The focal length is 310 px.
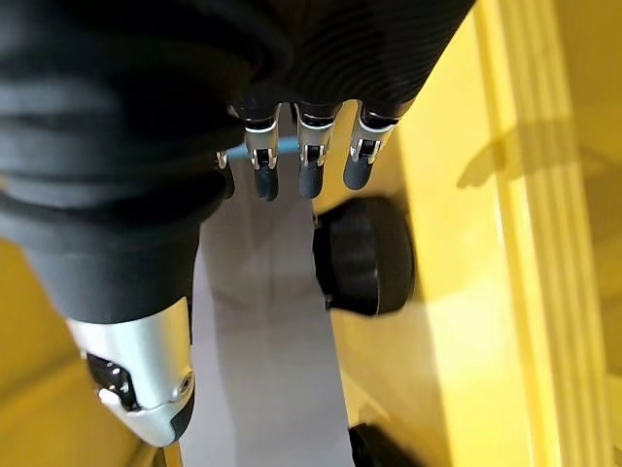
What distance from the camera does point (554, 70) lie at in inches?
6.20

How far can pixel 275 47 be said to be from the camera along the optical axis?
0.185 feet

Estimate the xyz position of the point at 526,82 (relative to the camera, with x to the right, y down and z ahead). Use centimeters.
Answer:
(11.7, -8.5, 15.6)

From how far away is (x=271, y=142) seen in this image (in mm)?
153

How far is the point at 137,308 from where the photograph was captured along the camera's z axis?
65mm

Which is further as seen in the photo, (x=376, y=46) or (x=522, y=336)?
(x=522, y=336)

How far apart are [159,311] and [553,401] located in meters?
0.204

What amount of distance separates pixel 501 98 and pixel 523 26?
38 millimetres

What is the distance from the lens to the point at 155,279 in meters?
0.063

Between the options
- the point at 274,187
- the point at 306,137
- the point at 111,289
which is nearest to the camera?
the point at 111,289

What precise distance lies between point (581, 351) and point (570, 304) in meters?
0.028

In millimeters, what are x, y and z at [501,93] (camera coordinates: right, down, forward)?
(105, -80, 158)

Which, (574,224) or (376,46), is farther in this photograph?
(574,224)

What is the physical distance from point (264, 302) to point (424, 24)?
888 mm

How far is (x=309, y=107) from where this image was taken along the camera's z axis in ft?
0.415

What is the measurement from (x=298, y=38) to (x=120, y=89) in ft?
0.123

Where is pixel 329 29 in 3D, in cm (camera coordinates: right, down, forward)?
(0.7, -4.4, 6.2)

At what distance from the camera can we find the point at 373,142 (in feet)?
0.452

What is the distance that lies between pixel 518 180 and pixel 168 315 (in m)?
0.177

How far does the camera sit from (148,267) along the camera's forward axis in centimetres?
6.1

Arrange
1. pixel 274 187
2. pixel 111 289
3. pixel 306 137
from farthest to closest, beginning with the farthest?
1. pixel 274 187
2. pixel 306 137
3. pixel 111 289

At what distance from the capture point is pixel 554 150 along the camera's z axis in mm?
159
